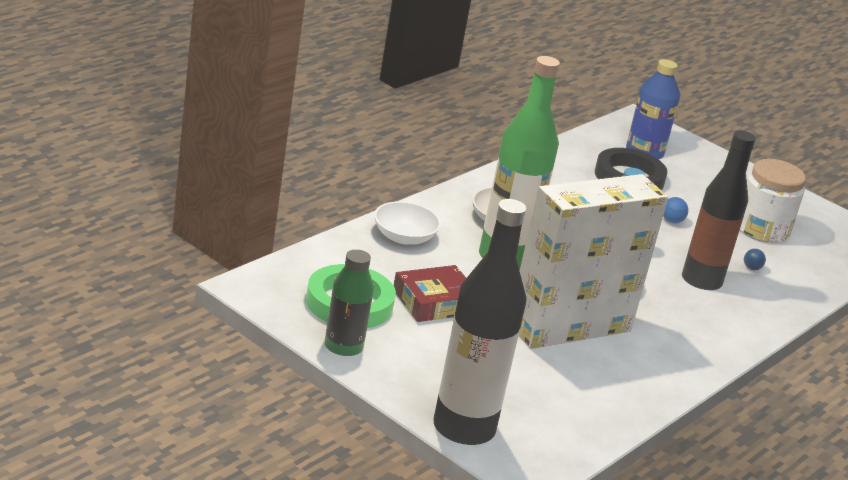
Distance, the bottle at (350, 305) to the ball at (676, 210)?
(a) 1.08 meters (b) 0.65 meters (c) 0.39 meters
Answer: b
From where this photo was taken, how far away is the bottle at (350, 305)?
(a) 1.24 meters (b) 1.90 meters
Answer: b
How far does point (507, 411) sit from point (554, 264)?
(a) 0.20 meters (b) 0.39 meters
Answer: a
